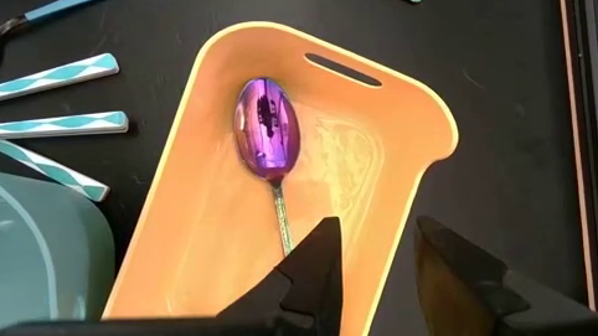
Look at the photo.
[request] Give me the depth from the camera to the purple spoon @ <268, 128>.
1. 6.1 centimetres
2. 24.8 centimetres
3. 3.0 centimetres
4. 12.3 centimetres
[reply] 2. 24.8 centimetres
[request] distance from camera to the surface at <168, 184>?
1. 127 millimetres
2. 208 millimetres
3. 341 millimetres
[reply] 2. 208 millimetres
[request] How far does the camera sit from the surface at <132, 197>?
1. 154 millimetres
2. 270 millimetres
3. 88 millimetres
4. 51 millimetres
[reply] 2. 270 millimetres
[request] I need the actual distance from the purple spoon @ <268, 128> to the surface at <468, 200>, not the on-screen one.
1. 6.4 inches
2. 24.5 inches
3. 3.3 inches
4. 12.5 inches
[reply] 1. 6.4 inches
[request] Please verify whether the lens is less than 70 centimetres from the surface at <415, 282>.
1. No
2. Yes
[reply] 2. Yes
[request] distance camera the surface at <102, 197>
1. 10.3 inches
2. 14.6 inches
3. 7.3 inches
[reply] 1. 10.3 inches
